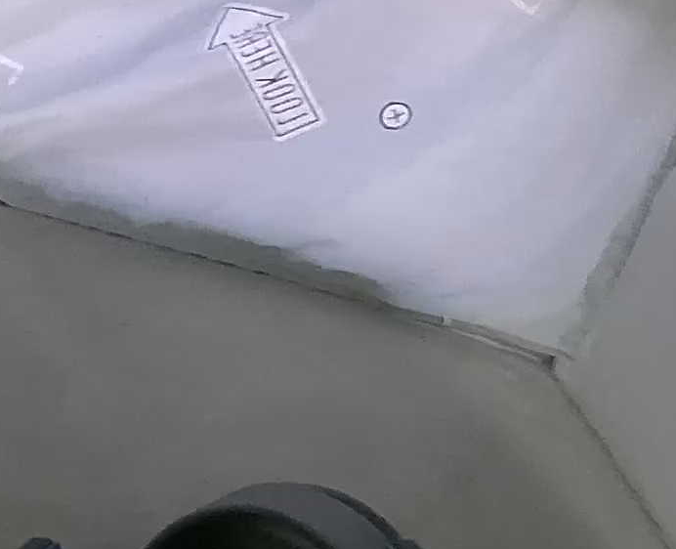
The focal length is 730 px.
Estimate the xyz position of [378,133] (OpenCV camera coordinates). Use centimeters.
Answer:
(4.0, -13.3, 67.9)

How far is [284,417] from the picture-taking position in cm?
51.5

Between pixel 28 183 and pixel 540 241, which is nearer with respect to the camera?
pixel 28 183

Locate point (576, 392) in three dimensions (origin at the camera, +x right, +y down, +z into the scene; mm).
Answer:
(288, 132, 829)

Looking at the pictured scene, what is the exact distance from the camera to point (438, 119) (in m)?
0.685

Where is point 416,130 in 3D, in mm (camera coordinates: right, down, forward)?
(77, -138, 686)

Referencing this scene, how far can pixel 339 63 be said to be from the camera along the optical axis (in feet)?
2.087

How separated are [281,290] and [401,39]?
267 mm

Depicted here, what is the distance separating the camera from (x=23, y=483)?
337mm

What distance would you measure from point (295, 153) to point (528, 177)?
0.248m

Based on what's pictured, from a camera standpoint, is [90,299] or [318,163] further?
[318,163]

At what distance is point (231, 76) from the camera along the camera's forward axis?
0.617 metres

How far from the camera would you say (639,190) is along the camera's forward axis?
30.80 inches

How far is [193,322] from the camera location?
1.872ft

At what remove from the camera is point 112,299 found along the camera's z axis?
543 mm

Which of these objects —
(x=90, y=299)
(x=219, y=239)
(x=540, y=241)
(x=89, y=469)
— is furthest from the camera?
(x=540, y=241)

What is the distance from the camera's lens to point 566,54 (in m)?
0.679

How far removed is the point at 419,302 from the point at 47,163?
0.409 m

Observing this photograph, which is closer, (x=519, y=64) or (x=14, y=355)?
(x=14, y=355)

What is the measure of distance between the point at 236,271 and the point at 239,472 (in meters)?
0.296

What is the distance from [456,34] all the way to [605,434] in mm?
457

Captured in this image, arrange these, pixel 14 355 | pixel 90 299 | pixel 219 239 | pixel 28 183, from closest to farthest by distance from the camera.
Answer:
pixel 14 355 < pixel 90 299 < pixel 28 183 < pixel 219 239

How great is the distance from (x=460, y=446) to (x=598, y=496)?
0.575ft
